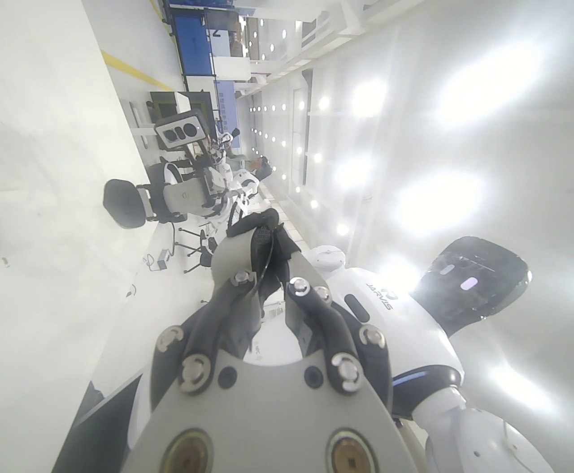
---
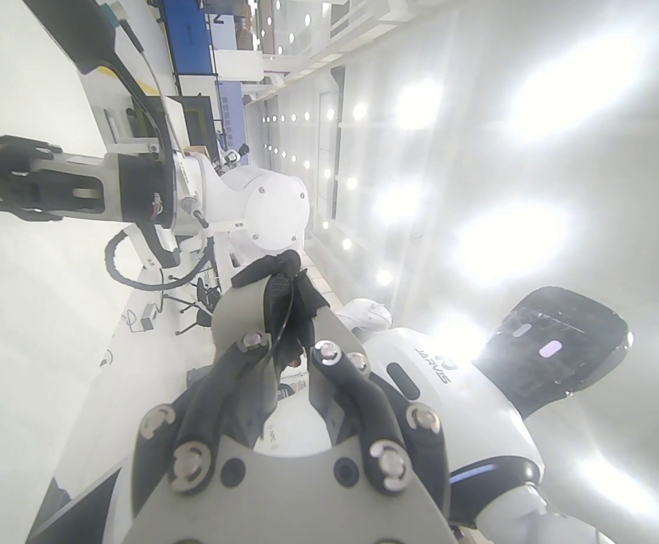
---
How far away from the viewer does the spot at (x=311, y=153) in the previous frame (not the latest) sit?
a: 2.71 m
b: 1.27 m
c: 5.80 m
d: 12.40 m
c
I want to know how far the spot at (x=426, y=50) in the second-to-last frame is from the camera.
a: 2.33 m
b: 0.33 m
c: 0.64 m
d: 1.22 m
a
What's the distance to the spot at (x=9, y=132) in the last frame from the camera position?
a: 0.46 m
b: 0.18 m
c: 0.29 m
c
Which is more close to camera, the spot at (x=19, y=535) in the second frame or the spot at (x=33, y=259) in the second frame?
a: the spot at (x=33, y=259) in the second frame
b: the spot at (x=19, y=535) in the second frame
b
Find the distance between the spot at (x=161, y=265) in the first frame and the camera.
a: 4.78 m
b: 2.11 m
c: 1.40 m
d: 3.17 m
b
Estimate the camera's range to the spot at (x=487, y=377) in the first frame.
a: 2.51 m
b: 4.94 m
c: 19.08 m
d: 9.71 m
a
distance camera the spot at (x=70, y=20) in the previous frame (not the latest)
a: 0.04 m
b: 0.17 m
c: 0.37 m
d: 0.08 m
c
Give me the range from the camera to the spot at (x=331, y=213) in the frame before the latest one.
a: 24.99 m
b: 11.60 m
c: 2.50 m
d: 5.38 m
d
